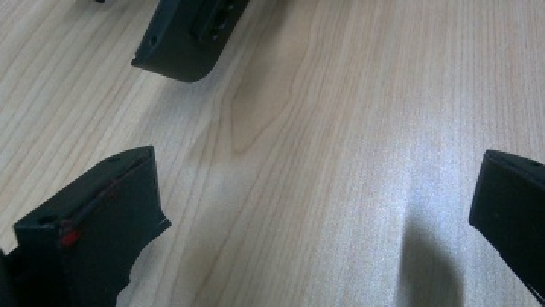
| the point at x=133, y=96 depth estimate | 14cm |
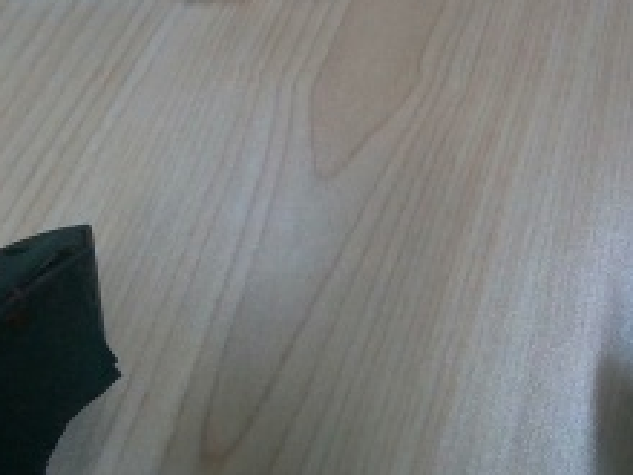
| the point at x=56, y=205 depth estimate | 14cm |
